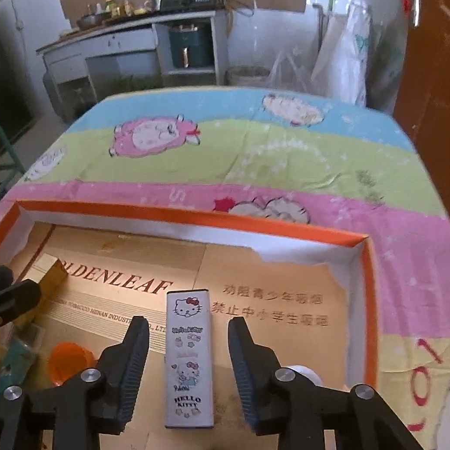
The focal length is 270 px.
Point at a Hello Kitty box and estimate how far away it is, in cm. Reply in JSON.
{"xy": [188, 352], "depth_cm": 13.5}
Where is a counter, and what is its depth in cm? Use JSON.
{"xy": [126, 29], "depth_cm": 106.9}
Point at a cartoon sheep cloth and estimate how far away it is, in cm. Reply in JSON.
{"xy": [239, 152], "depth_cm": 26.4}
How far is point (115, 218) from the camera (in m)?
0.201
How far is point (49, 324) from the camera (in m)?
0.169
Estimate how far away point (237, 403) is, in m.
0.126
